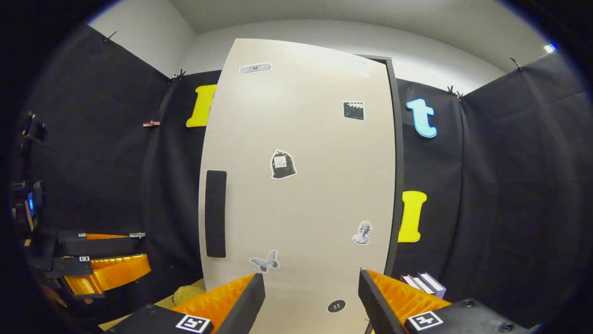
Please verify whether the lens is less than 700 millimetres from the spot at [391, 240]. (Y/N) Y.
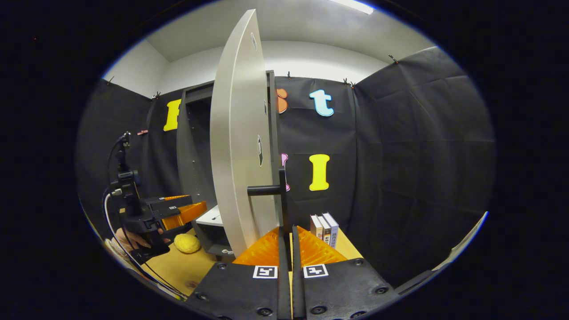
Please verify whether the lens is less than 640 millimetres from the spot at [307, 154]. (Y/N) N.
